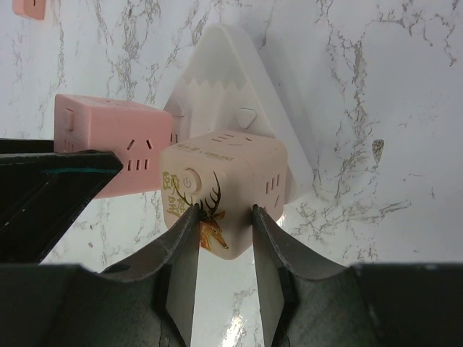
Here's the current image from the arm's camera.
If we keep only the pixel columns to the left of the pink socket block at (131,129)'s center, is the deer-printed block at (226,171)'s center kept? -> no
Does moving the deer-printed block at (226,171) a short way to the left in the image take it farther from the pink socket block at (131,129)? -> no
